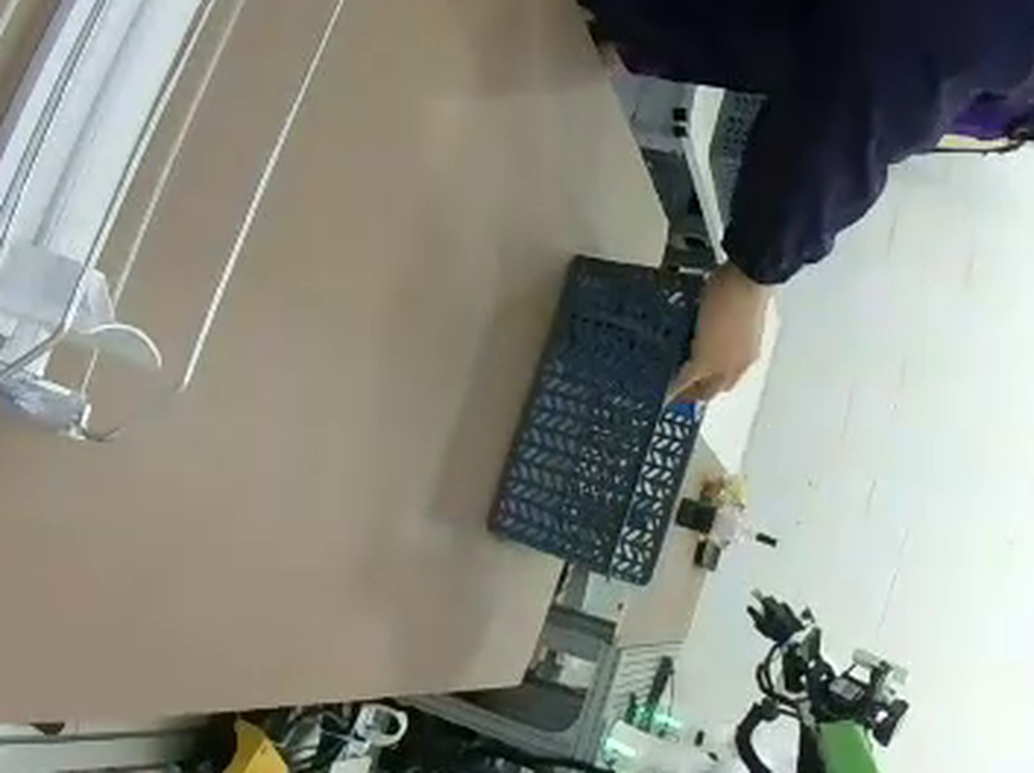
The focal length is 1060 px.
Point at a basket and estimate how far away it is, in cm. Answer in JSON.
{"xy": [599, 449], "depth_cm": 91.2}
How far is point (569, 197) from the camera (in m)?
0.927
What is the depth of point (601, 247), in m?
1.041
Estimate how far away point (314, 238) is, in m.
0.581
